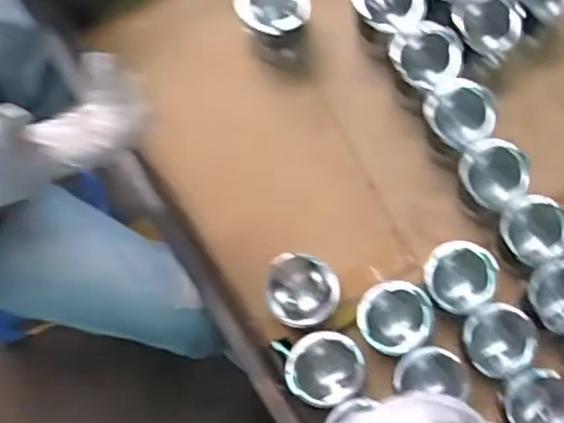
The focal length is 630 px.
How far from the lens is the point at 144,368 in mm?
1349

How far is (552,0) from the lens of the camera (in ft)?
2.529

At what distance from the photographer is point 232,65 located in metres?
0.840

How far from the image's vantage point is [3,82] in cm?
94.1

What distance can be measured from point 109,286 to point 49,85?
0.304 metres

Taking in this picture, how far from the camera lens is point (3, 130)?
520 millimetres

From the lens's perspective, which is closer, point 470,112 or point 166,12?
point 470,112

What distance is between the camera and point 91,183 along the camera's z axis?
0.936 meters

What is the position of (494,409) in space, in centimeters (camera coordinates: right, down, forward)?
(25.4, 23.8, 71.0)

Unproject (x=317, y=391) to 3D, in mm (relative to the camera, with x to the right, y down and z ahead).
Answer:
(42, 206, 714)

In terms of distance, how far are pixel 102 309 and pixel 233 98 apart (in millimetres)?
337

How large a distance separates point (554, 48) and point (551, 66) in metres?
0.024

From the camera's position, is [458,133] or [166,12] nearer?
[458,133]

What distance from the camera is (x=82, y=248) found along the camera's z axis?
0.889 metres

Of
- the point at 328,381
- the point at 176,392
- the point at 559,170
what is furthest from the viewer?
the point at 176,392

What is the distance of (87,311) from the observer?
91.4cm

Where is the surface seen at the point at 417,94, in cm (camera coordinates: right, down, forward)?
(16.7, -14.1, 77.2)

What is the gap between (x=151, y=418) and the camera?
4.381 ft

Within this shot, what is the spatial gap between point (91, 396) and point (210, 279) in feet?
2.501

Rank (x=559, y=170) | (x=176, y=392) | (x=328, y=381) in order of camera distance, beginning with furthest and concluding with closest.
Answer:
(x=176, y=392) → (x=559, y=170) → (x=328, y=381)

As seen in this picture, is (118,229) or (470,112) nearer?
(470,112)

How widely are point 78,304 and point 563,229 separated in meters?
0.640

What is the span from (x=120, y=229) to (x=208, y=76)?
22.8cm
